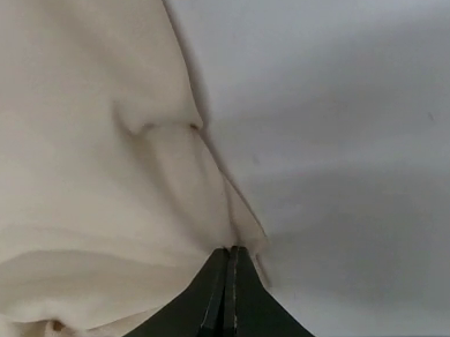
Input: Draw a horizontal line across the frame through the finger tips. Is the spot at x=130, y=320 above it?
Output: No
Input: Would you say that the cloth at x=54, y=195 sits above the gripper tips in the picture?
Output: Yes
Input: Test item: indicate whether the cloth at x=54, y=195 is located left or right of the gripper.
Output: Left
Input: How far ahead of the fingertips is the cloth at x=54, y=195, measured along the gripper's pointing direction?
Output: Approximately 3.5 cm
